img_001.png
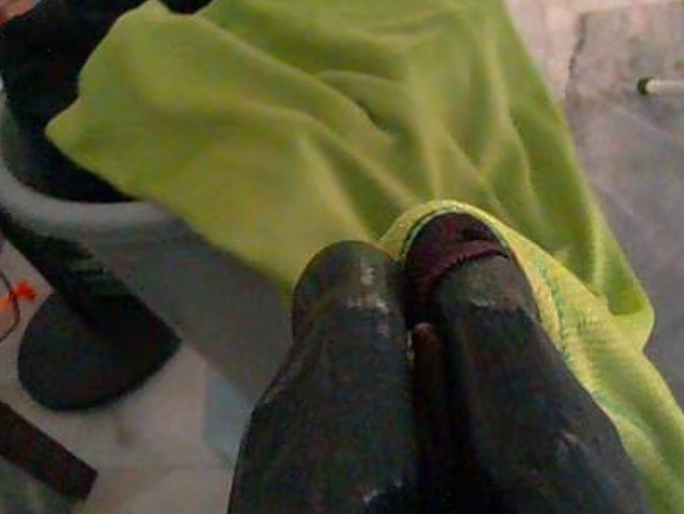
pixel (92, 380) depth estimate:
100.3cm
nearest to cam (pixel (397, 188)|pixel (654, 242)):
pixel (397, 188)
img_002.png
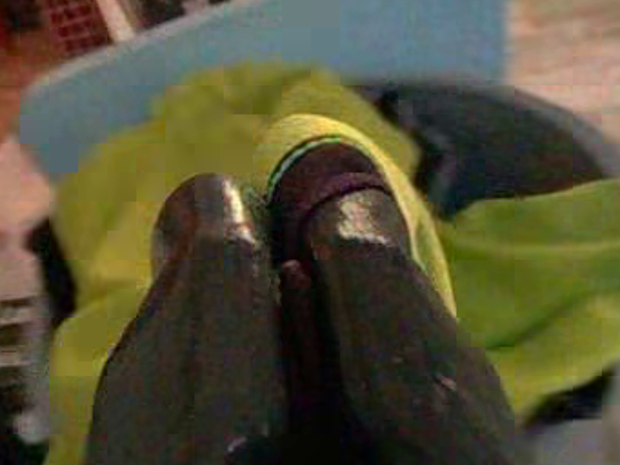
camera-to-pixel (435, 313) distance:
6.9cm
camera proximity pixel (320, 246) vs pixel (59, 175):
pixel (320, 246)
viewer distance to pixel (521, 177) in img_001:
33.5cm
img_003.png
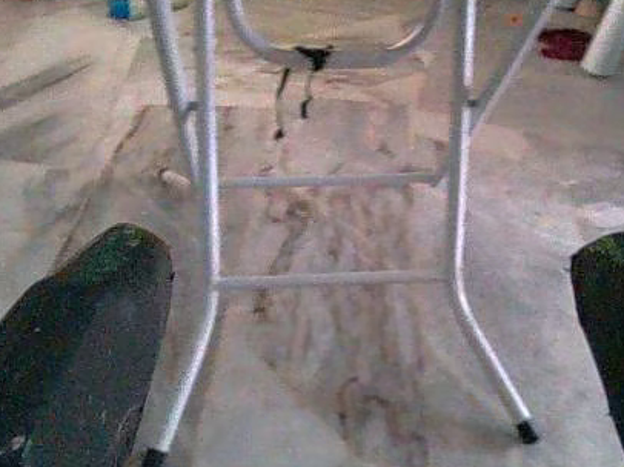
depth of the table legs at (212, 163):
77.9cm
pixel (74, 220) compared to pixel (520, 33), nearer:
pixel (520, 33)
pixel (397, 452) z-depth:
82.2cm
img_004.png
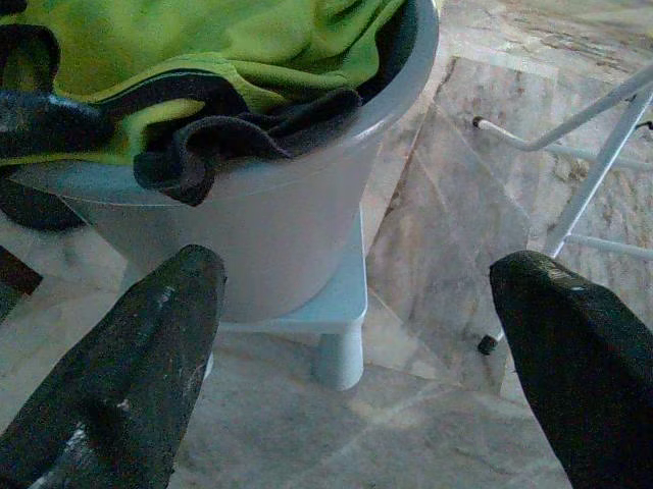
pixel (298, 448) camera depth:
64.7cm
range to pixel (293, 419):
66.8cm
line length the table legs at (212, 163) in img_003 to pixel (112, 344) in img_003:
71.7cm
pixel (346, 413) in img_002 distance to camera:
6.3cm
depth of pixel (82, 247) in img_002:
36.3cm
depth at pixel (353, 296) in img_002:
6.9cm
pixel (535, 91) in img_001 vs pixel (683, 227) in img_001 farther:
pixel (683, 227) in img_001
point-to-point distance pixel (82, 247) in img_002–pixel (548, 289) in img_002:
21.5cm
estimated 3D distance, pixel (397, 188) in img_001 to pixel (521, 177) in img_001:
8.2cm
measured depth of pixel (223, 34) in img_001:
33.8cm
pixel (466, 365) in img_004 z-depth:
73.0cm
